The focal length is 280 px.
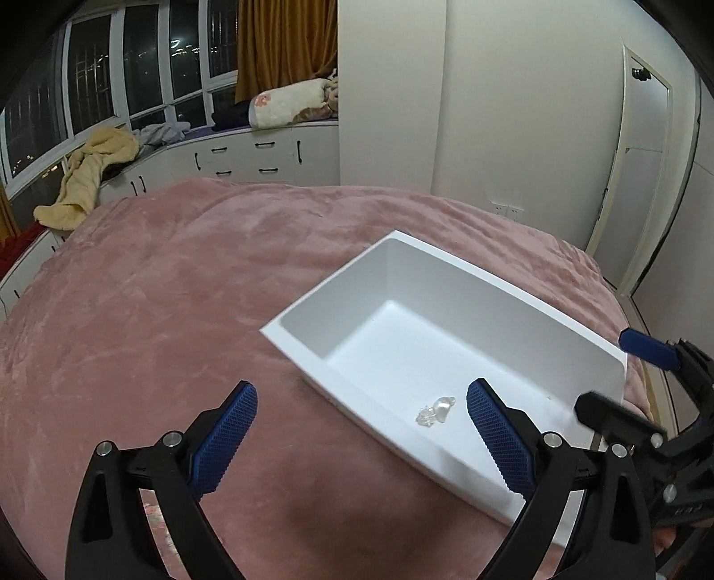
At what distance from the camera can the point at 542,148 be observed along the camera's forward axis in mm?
818

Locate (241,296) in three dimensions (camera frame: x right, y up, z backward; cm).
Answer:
(-16.4, 1.5, -35.7)

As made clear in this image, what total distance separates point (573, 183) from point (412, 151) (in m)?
0.77

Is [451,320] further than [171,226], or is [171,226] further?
[171,226]

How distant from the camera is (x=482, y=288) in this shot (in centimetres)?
24.4

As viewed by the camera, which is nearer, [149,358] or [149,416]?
[149,416]

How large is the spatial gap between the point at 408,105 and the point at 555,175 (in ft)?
2.33

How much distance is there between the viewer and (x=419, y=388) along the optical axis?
27.3 cm

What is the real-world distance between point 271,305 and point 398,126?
0.87 meters

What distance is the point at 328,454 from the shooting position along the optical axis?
222 mm

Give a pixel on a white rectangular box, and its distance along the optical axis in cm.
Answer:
[286, 328], 22.8 cm

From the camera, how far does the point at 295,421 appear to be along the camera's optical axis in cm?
24.6

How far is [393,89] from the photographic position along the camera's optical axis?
2.428 ft

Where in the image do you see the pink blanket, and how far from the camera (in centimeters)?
(156, 290), 35.1 centimeters

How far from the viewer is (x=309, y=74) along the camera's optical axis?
132.6cm

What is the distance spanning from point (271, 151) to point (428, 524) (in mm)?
1667

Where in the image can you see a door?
(642, 179)

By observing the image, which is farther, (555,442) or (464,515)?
(464,515)

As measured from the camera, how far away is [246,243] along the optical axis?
0.44m

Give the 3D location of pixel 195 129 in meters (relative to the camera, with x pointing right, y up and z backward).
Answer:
(-1.395, 1.513, -1.647)
